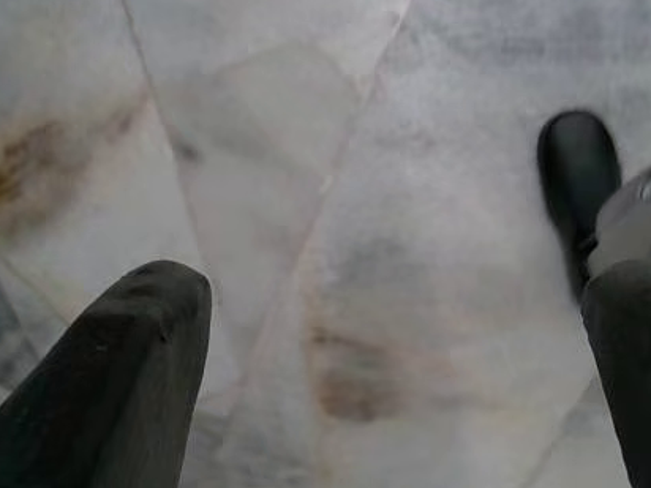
* **Distance (point column 571, row 424, point column 35, row 52) (metres):** 0.65
* **point column 35, row 52 distance from viewpoint (metres):** 0.65
* **point column 310, row 466 camera distance (metres):** 0.69
* **depth of point column 571, row 424 (metres):** 0.63
